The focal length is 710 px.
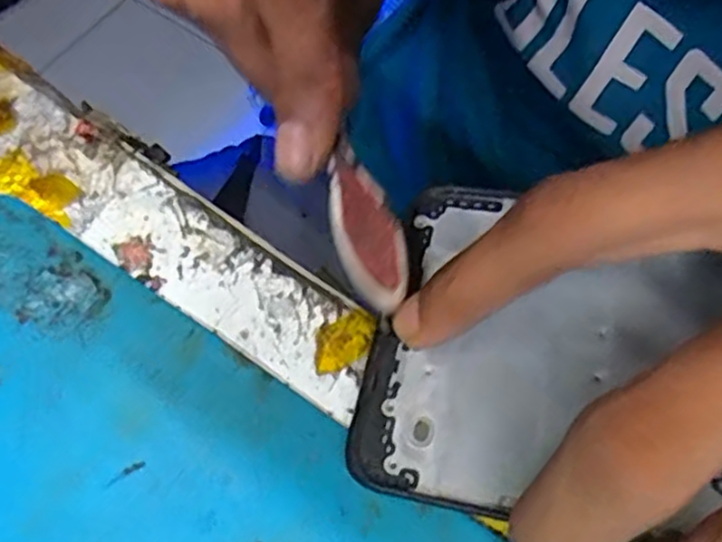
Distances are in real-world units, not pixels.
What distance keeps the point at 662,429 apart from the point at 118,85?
1.400 metres

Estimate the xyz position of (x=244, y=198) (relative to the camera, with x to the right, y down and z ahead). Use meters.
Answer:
(-0.086, -0.053, 0.517)

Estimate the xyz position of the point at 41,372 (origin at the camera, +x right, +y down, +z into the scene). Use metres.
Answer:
(-0.068, 0.022, 0.151)

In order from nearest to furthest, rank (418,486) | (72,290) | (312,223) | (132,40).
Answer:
(418,486) → (72,290) → (312,223) → (132,40)

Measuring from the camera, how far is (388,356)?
150 mm

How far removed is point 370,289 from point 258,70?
62 mm

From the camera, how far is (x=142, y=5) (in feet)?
4.427

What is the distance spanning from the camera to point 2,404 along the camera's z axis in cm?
14.8

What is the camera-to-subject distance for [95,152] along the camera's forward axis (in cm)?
17.3

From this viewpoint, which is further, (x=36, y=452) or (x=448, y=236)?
(x=448, y=236)

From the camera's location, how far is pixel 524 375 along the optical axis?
143mm

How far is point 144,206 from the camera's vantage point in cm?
16.9

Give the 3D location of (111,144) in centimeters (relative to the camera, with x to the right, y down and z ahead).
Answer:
(-6.2, -3.1, 17.6)

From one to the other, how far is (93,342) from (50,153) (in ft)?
0.170

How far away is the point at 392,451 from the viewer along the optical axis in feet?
0.461

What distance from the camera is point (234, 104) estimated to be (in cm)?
139.2

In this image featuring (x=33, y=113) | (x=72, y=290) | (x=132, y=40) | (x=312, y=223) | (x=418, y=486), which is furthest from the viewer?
(x=132, y=40)

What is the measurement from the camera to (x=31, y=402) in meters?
0.148

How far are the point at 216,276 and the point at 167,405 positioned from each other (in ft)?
0.102

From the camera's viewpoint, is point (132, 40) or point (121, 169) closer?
point (121, 169)

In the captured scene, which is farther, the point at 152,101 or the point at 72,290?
the point at 152,101

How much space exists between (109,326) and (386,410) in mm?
63

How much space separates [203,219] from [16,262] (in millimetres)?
42
